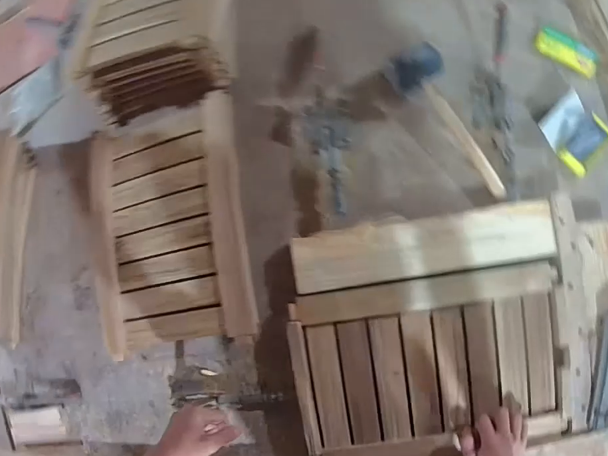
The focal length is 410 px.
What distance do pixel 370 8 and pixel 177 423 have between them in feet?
2.602

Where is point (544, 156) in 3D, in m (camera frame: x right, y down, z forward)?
(0.421, -0.143, 0.637)

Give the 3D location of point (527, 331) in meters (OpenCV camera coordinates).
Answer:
(0.364, 0.163, 0.583)

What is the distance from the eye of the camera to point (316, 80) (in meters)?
0.716

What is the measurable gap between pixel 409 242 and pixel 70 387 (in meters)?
0.796

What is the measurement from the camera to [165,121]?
744mm

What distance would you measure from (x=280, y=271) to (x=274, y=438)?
0.297 m

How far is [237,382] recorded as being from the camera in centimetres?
68.4

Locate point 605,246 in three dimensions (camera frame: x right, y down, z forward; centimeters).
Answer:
(50.3, 1.3, 55.6)

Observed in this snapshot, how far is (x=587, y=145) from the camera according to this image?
618 millimetres

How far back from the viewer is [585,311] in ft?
1.796

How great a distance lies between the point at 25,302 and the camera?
81.6 cm

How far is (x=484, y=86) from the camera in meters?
0.643

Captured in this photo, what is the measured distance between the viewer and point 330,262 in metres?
0.645

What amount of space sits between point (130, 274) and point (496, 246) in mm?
630

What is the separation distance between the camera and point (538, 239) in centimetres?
57.9
